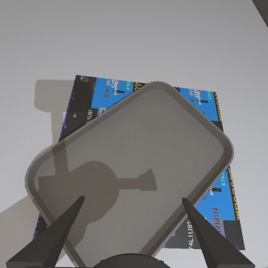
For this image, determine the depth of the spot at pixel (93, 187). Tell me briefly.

Around 0.256 m.

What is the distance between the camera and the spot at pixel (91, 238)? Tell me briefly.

Roughly 0.230 m from the viewpoint.

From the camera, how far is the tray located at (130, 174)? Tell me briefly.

I'd estimate 0.270 m.

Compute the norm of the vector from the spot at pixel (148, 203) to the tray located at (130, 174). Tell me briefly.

0.056 m

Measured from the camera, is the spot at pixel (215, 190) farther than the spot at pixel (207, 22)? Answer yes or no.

no

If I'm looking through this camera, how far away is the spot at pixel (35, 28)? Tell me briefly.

Roughly 0.388 m.

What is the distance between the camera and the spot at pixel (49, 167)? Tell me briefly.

About 0.262 m.

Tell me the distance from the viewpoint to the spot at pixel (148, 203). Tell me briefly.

I'd estimate 0.255 m.

